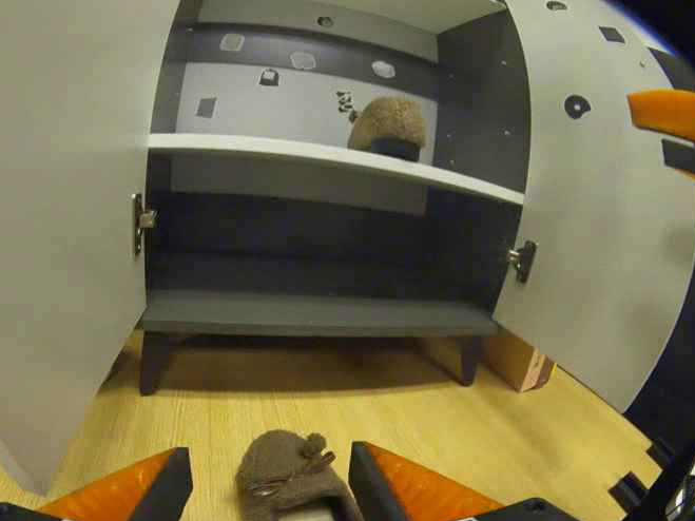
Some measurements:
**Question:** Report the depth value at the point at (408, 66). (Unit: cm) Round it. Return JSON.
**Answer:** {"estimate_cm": 57}

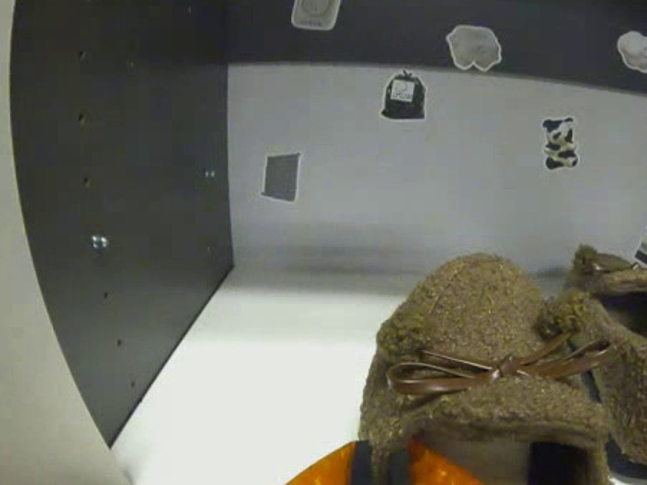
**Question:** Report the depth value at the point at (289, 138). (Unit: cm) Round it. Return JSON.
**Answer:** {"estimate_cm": 38}

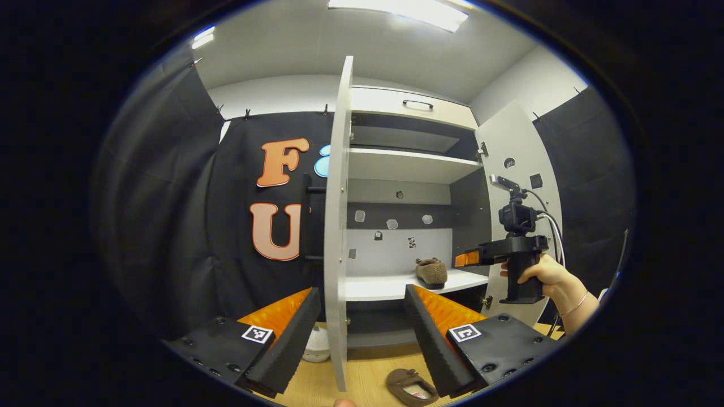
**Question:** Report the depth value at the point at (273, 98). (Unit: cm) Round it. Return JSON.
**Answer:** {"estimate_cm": 142}

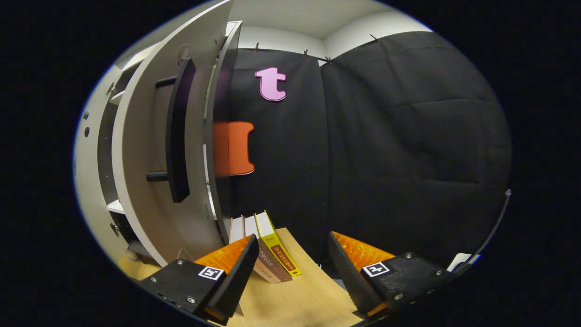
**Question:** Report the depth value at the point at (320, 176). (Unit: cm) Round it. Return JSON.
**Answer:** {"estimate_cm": 88}

